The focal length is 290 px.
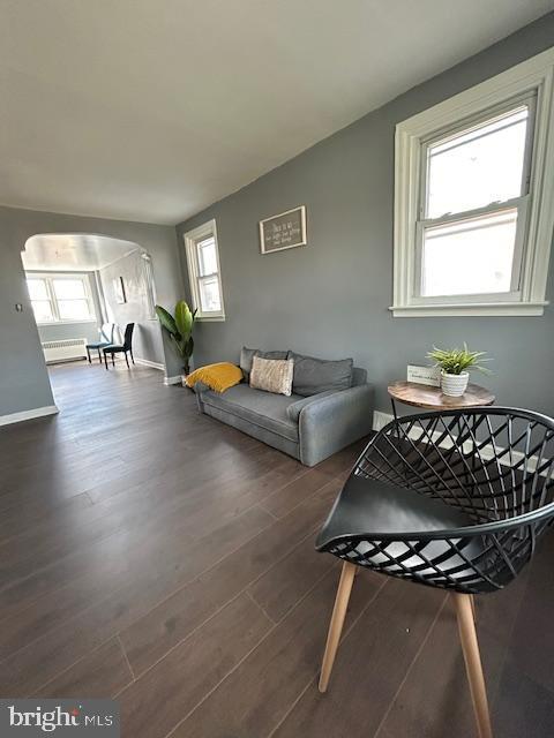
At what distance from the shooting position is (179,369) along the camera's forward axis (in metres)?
5.06

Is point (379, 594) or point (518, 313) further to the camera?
point (518, 313)

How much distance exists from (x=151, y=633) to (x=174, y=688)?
0.75 feet

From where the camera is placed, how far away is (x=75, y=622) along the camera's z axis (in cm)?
117

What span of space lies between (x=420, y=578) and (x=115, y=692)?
1.05m

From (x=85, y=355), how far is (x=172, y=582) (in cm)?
831

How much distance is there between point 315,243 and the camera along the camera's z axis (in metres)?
2.76

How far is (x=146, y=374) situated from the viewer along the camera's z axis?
5789 millimetres

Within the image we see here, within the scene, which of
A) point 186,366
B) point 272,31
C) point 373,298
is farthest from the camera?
point 186,366

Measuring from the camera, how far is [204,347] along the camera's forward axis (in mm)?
4793

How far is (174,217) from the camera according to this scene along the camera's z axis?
428 cm

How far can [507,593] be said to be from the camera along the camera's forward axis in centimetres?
118

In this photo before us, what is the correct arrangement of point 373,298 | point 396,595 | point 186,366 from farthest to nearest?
point 186,366
point 373,298
point 396,595

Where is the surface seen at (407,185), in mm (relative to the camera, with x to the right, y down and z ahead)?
(956, -1343, 2094)

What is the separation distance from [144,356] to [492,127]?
6.75 metres

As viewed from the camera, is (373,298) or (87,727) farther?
(373,298)

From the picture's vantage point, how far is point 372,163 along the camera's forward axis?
225cm

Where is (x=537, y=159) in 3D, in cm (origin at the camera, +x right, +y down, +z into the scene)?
(146, -117, 161)

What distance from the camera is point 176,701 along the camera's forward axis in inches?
35.7

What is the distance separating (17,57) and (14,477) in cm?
271

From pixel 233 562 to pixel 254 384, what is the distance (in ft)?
5.92

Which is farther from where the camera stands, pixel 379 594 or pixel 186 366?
pixel 186 366

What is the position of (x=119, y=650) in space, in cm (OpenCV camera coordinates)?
(-58, 104, 106)
